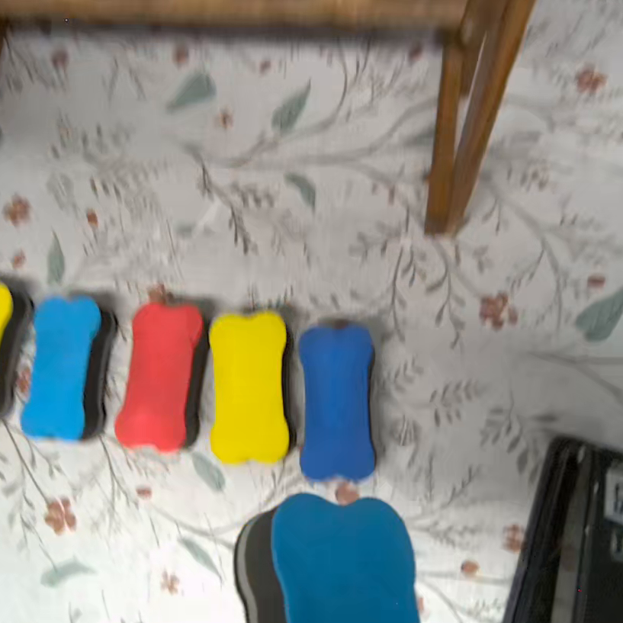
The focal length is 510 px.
A ruler laid along the blue eraser at (334, 350) would read about 7 cm.
Measured across, the blue eraser at (334, 350) comes to 3 cm.
From the viewpoint of this photo, the yellow eraser at (248, 337) is 26 cm away.
The real-world width of the red eraser at (156, 417) is close to 4 cm.
